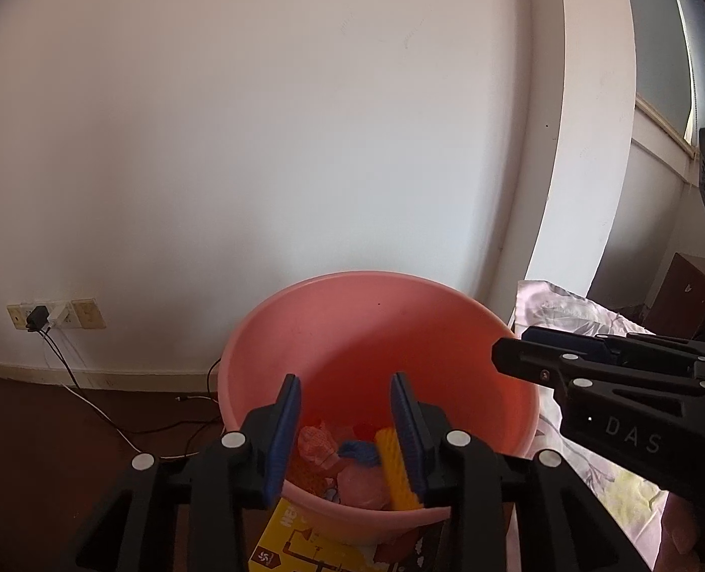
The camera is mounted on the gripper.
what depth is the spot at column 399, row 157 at Approximately 54.5 cm.
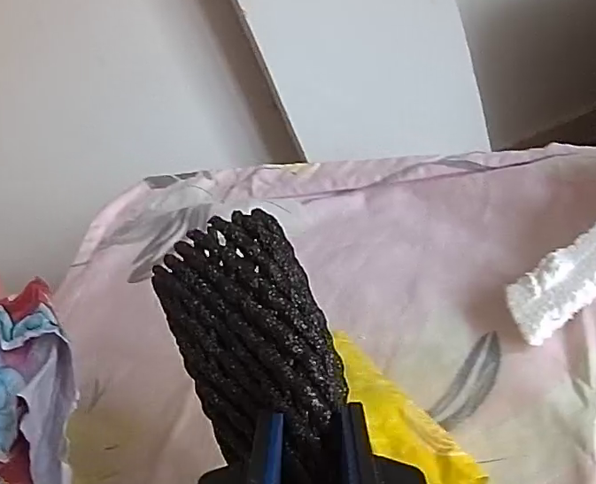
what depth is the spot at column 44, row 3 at Approximately 63.6 cm.
